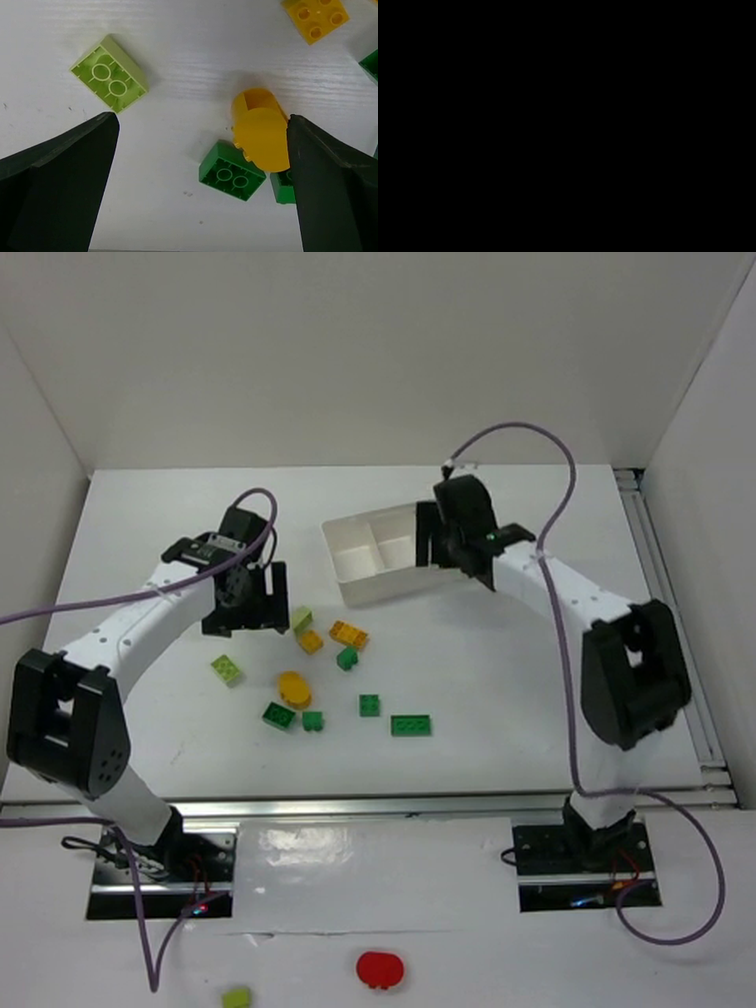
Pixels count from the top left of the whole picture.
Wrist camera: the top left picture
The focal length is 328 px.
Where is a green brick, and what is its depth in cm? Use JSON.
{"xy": [233, 169], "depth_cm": 27.2}
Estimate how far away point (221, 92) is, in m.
0.260
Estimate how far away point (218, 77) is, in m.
0.254
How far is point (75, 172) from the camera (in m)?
0.107
